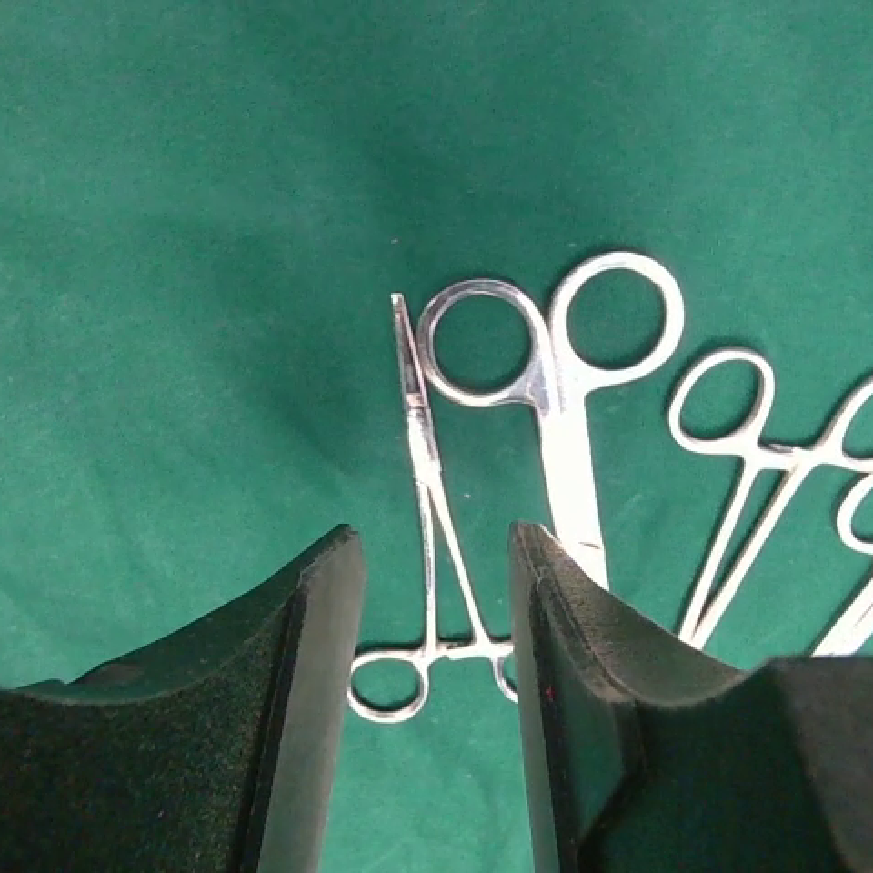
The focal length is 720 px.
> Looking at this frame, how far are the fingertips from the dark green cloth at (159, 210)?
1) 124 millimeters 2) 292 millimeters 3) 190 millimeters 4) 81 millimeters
4
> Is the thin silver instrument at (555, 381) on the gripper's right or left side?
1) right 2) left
1
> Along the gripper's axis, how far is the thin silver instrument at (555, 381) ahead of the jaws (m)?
0.025 meters
